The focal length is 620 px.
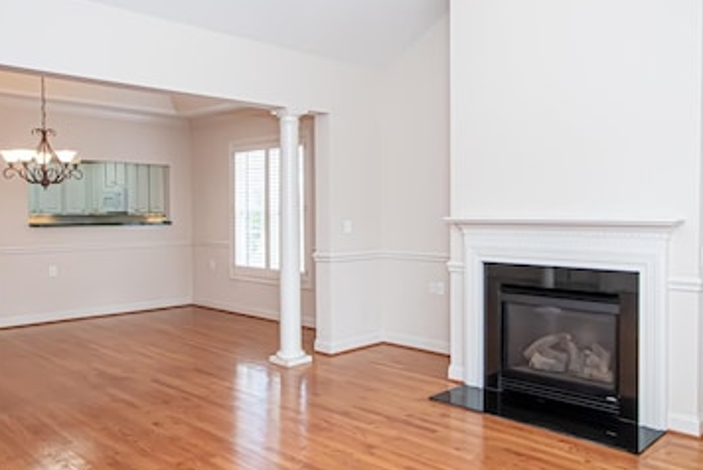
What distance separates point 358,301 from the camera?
6.25m

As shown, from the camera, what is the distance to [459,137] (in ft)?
15.8

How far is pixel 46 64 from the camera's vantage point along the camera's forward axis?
407cm

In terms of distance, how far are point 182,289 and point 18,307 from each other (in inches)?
84.6

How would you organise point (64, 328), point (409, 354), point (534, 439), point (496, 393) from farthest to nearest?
point (64, 328) → point (409, 354) → point (496, 393) → point (534, 439)

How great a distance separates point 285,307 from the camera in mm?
5733

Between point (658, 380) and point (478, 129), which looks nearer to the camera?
point (658, 380)

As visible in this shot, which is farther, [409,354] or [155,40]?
[409,354]

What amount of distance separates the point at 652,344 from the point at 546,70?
1974mm

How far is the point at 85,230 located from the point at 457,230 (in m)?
5.53

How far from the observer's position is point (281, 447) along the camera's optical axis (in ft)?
12.2

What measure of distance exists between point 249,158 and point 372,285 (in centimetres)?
289

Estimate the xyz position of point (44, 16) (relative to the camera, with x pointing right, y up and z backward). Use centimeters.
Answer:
(-193, 137, -406)

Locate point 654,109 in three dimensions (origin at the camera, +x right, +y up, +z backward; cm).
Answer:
(189, 78, -377)

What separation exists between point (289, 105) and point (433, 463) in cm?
336

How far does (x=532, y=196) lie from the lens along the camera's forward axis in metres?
4.39

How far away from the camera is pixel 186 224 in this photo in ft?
30.5

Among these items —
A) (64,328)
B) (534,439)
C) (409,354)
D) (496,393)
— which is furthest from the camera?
(64,328)

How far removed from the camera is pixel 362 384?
501 centimetres

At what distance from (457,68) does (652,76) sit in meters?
1.50

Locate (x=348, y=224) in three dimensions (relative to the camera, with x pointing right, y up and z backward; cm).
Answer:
(-2, 10, -610)

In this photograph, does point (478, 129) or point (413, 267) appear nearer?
point (478, 129)

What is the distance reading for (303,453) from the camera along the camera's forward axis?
3616 millimetres
